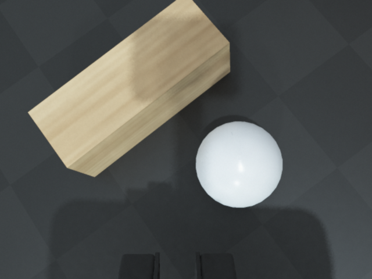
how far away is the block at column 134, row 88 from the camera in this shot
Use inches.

Maybe 7.3 inches.

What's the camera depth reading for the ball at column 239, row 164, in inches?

Roughly 6.7 inches from the viewpoint.

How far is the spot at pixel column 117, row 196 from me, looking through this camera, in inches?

The depth is 8.4 inches.

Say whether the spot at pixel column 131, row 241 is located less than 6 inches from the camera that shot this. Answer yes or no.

no

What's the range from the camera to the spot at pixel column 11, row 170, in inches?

8.8 inches or so.

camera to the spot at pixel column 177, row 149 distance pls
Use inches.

I'd estimate 8.5 inches.

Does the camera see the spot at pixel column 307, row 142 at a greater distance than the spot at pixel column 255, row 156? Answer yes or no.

yes

